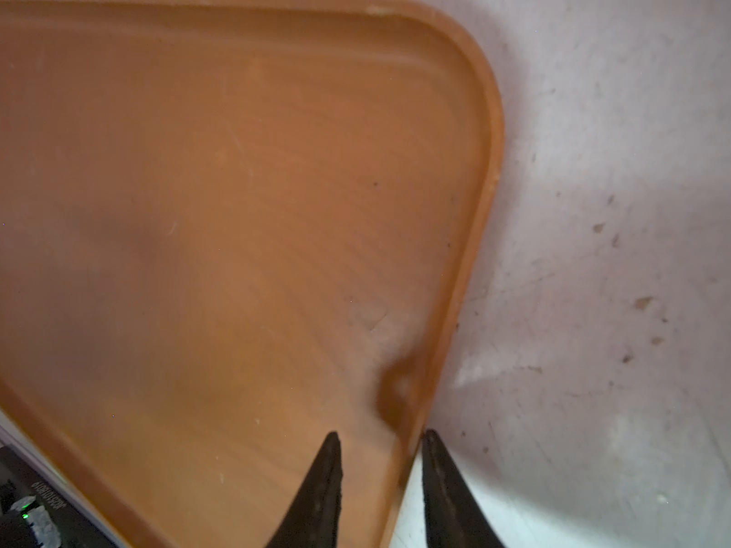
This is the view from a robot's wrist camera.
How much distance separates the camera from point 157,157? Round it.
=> ~0.14 m
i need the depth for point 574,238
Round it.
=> ~0.08 m
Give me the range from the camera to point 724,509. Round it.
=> ~0.07 m
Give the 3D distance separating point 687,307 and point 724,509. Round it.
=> ~0.05 m
